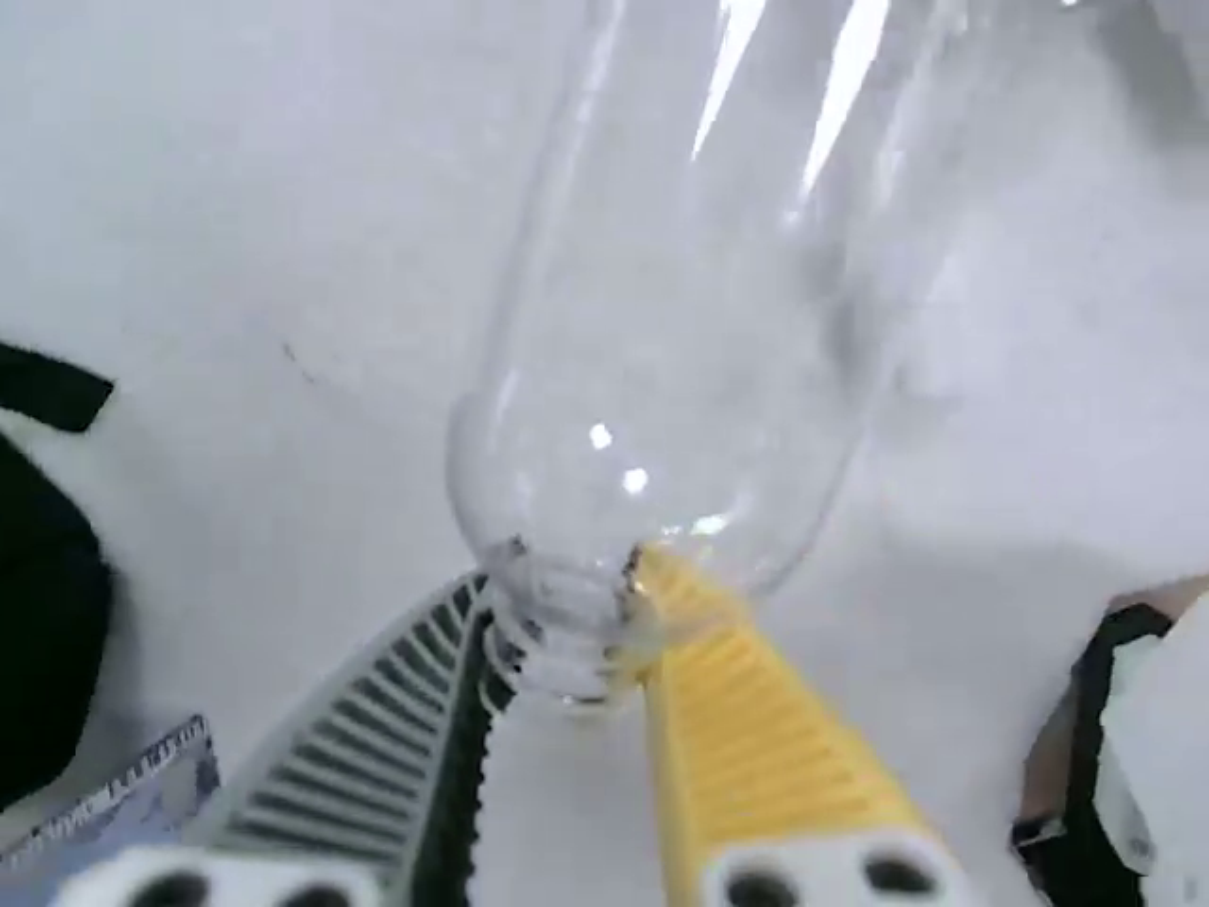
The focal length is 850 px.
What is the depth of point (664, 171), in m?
0.204
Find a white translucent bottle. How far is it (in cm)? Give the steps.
Location: (745, 199)
Edges: (511, 263), (879, 383)
Span in the image = √((879 - 511)² + (383 - 263)²) = 387 px
Real span ≈ 9.7 cm
Depth = focal length · real span / span in the image = 850 · 9.7 / 387 = 21.3 cm
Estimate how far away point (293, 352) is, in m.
0.245
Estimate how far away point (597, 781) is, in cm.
25.8
